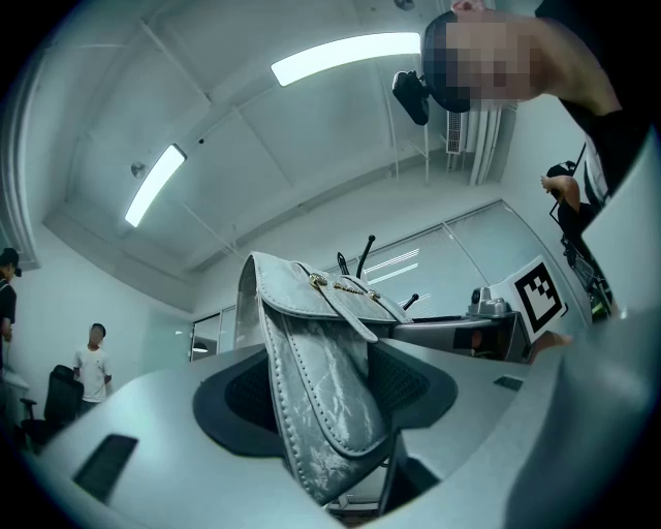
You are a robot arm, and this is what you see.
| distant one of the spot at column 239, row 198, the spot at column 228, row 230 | the spot at column 228, row 230 |
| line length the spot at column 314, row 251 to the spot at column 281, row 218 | 0.90 meters |
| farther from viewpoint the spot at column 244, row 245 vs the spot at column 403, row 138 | the spot at column 244, row 245 |
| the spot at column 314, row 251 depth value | 2.04 meters |
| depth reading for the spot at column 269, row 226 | 2.48 meters |
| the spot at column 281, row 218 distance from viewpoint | 2.42 meters |
